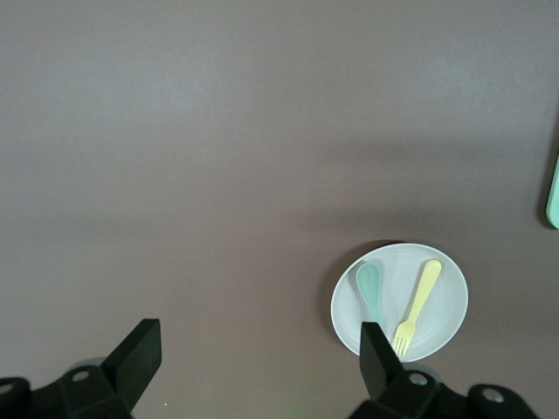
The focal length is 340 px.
Horizontal alignment with the plate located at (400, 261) requires moving which way, left or right? Format: JSON
Answer: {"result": "right"}
What forward distance along the gripper's pointing direction separates the fingertips from the plate in millimetres? Roughly is fine. Format: JSON
Answer: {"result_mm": 327}
Should the hand be moved left or right to match up with the fork? Format: JSON
Answer: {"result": "right"}
After going 200 mm forward, am I still short of the fork? Format: JSON
Answer: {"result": true}
